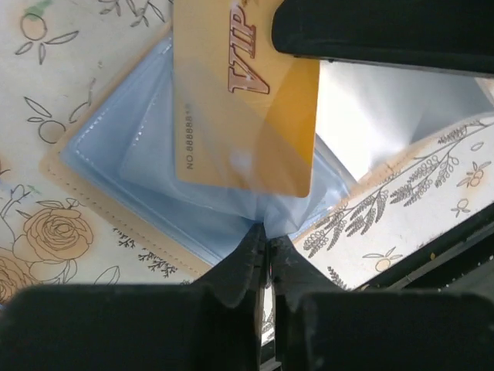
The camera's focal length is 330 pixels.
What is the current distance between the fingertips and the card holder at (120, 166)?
6.7 cm.
